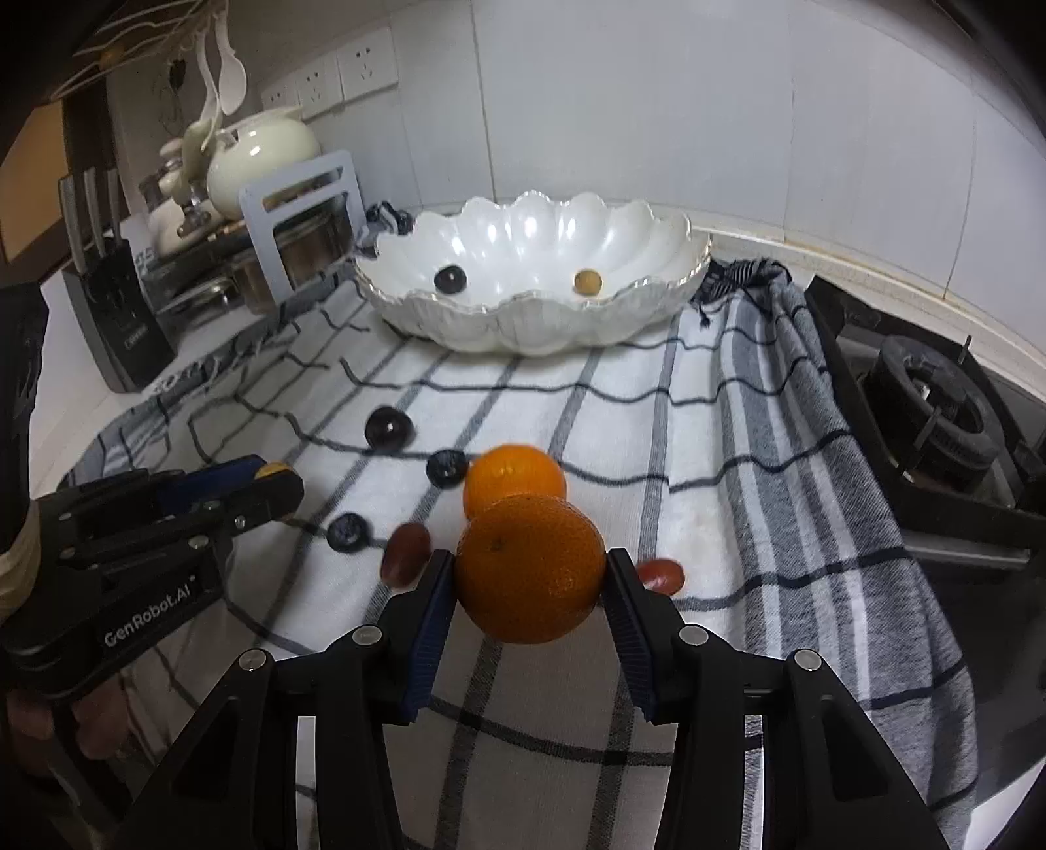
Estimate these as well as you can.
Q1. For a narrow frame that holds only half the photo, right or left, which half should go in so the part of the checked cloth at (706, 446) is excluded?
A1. Left

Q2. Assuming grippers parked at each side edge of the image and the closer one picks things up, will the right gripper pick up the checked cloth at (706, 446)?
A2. Yes

